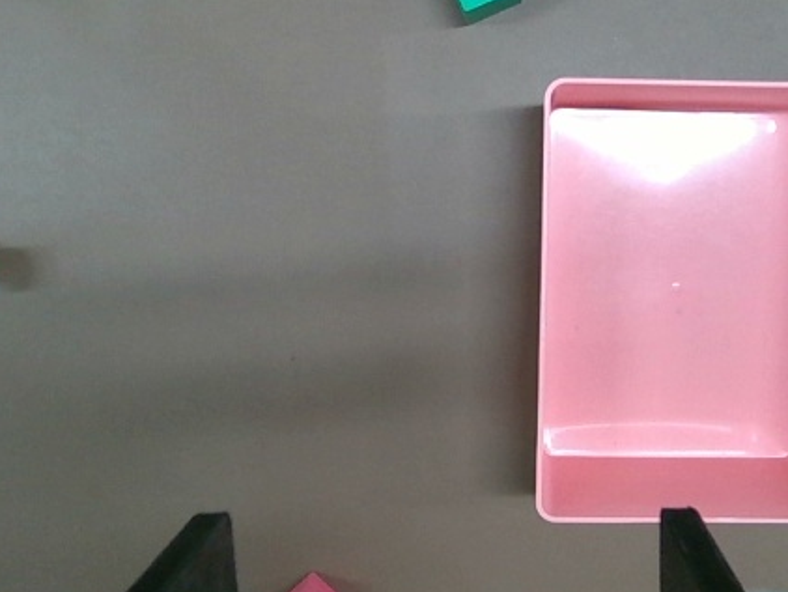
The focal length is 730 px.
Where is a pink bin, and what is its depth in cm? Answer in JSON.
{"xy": [712, 211], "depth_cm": 60.7}
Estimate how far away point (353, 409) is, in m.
0.631
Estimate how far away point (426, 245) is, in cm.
61.2
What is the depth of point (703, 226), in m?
0.609
